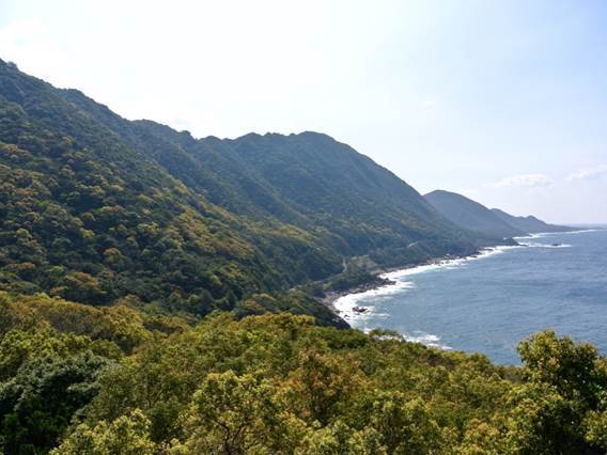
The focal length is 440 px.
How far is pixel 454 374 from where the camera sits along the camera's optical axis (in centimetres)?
4562

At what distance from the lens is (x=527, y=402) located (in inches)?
661

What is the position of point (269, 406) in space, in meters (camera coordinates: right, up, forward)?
(-1.60, -8.55, 20.99)

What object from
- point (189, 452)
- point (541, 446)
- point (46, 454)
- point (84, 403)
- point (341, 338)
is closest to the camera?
point (541, 446)

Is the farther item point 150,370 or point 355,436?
point 150,370

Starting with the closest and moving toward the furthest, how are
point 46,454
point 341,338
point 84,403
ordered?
point 46,454 < point 84,403 < point 341,338

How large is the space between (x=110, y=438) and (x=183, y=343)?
37.0 metres

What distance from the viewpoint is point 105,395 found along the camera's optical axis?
100 feet

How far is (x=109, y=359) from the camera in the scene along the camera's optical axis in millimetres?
45951

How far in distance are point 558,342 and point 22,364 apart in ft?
143

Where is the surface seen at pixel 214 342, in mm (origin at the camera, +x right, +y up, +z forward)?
(-10384, -13431, 51347)

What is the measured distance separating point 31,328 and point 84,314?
14.1m

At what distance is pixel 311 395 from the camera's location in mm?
31032

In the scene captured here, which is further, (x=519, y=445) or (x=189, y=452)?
(x=189, y=452)

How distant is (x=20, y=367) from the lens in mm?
40306

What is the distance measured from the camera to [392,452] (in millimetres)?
21223

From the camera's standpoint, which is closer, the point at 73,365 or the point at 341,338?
the point at 73,365

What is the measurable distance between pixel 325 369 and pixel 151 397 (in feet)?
42.0

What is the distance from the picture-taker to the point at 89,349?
48.5 metres

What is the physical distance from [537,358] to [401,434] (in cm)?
753

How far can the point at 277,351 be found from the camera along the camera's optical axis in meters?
47.7

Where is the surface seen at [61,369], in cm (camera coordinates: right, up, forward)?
(-2143, -1258, 3915)

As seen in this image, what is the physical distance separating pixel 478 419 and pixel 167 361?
83.4 feet
